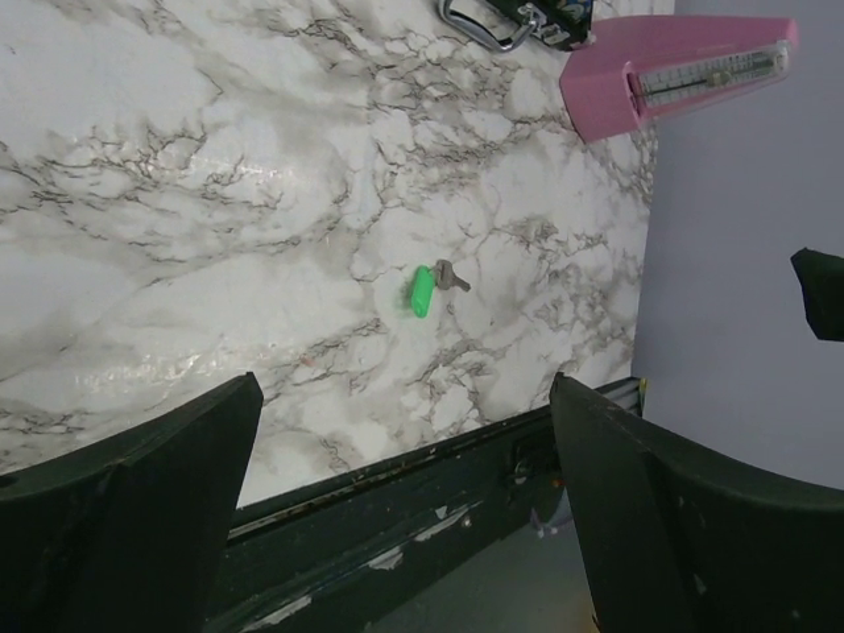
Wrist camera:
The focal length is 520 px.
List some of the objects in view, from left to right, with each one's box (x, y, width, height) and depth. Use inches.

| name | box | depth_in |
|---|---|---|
| green capsule | [410, 266, 25, 52] | 16.5 |
| small metal key | [434, 260, 37, 31] | 17.6 |
| metal carabiner | [438, 0, 108, 53] | 17.2 |
| pink metronome | [559, 16, 239, 126] | 20.4 |

